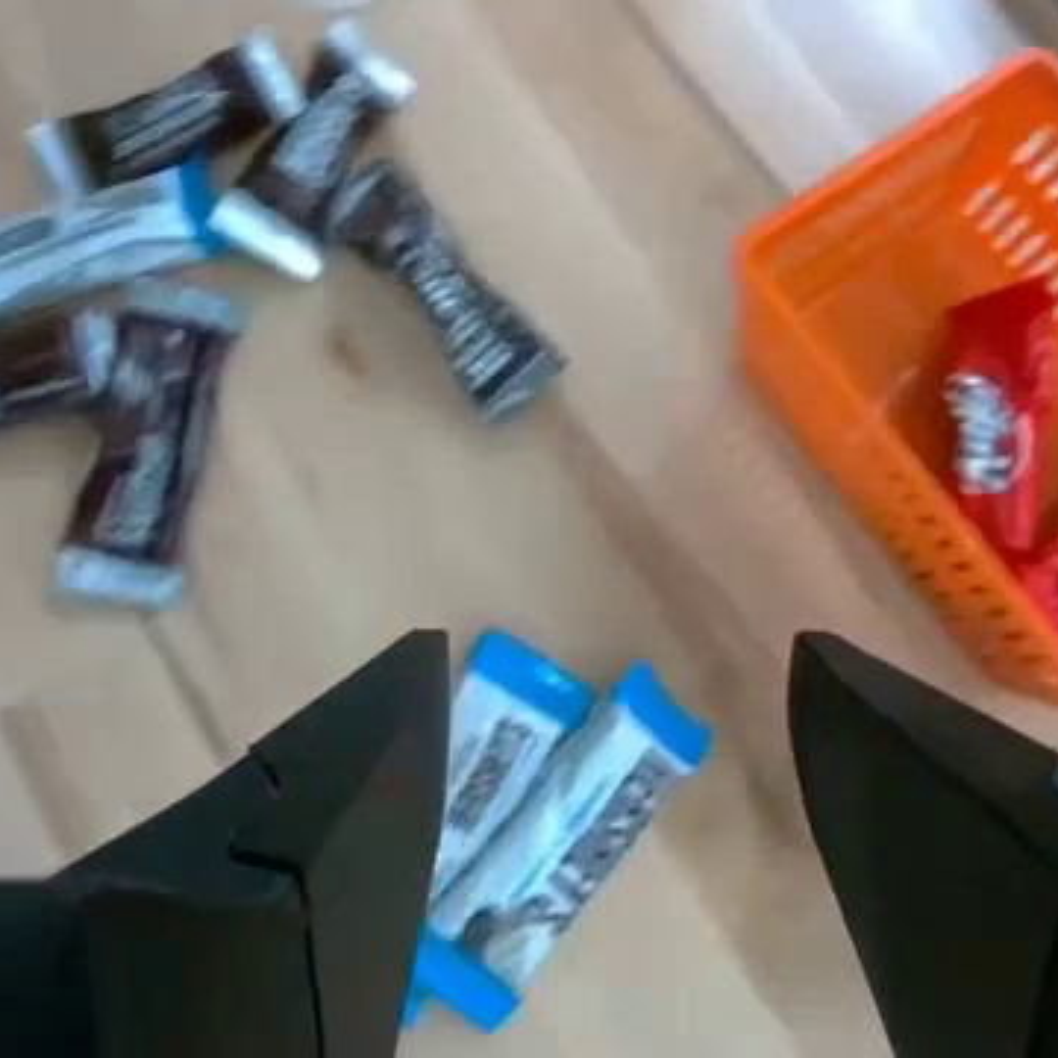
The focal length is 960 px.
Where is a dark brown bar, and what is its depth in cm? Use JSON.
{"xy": [19, 371], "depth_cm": 25.5}
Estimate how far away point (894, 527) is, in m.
0.257
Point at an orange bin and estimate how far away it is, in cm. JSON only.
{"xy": [1012, 192], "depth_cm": 28.1}
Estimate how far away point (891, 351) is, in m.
0.289
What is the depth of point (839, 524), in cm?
27.8
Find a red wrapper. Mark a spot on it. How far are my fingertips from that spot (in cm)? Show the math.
Where the fingertips would meet: at (644, 687), depth ≈ 10.9 cm
Red wrapper: at (1000, 321), depth ≈ 26.5 cm
Forward = object depth - fingertip depth = 26.5 - 10.9 = 15.6 cm
Right of the fingertips ≈ 11.5 cm
Down from the fingertips ≈ -7.5 cm
Distance = sqrt(forward^2 + right^2 + down^2) = sqrt(15.6^2 + 11.5^2 + (-7.5)^2) = 20.8 cm
